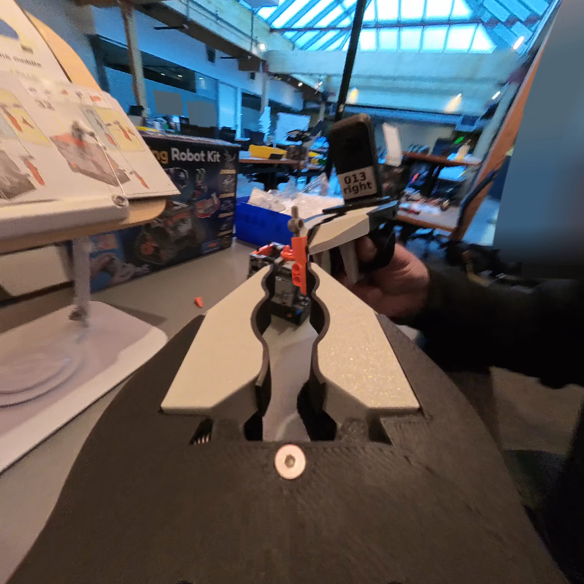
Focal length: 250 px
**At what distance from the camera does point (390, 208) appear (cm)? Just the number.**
20.8

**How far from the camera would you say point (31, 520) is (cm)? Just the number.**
16.9

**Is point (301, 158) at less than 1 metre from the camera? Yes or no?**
no

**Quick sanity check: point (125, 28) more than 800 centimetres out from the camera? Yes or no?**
no

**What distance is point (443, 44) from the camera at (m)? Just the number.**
4.860

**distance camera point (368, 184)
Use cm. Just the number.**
27.0

